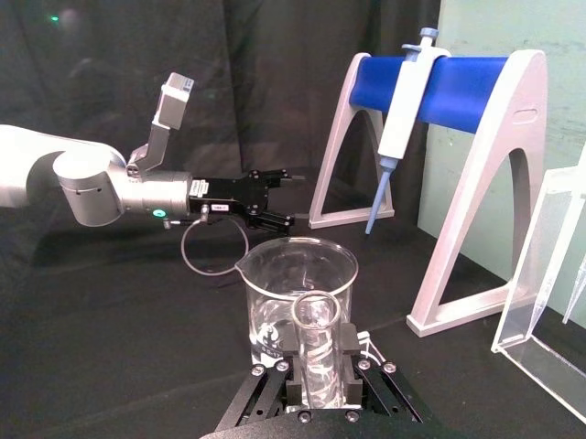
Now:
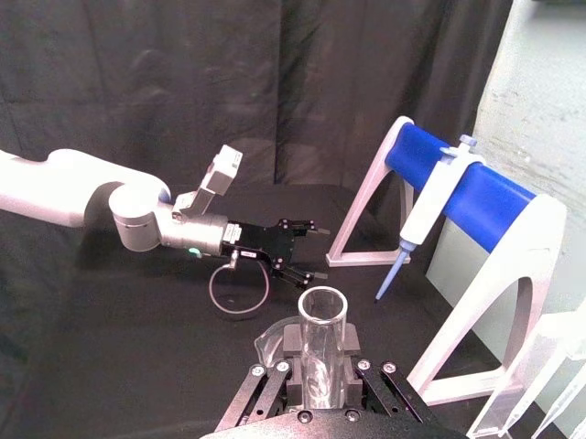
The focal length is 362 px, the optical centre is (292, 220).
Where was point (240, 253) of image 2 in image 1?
[210, 208]
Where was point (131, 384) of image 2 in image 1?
[101, 363]
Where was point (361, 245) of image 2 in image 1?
[340, 208]
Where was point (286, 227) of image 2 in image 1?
[257, 177]
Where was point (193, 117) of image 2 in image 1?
[146, 111]
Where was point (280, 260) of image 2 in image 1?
[256, 206]
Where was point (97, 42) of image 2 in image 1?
[30, 40]
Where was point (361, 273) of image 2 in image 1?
[346, 231]
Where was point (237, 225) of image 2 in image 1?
[203, 180]
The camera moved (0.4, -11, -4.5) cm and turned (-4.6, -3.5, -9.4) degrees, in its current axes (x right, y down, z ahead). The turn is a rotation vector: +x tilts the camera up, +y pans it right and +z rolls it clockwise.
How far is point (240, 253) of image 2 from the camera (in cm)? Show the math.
In image 1: (210, 208)
Lens distortion: small
Corrected for the turn = (210, 208) rotated by (4.6, 3.5, 9.4) degrees = (238, 168)
Shift in y = 168 - 253 = -85 px
Pixels from centre = 168 - 220 = -52 px
Depth = (focal length · move down - pixels from centre · move ahead) / shift = (362 · (-11) - (-52) · (-4.5)) / (-85) = (-3982 - 234) / (-85) = -4216 / (-85) = 49.6 cm
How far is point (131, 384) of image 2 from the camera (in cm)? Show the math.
In image 1: (101, 363)
Lens distortion: small
Corrected for the turn = (101, 363) rotated by (4.6, 3.5, 9.4) degrees = (115, 298)
Shift in y = 298 - 384 = -86 px
Pixels from centre = 298 - 220 = 78 px
Depth = (focal length · move down - pixels from centre · move ahead) / shift = (362 · (-11) - 78 · (-4.5)) / (-86) = (-3982 - (-351)) / (-86) = -3631 / (-86) = 42.2 cm
